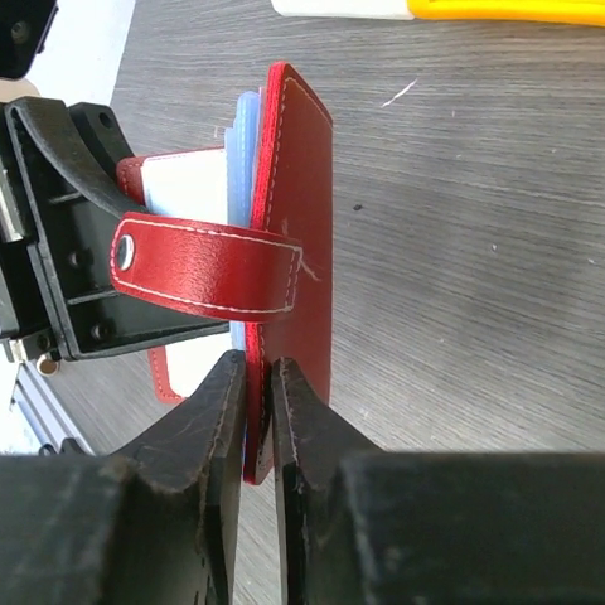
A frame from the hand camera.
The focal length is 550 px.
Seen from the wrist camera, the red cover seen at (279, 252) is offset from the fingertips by 0.005 metres to the right.
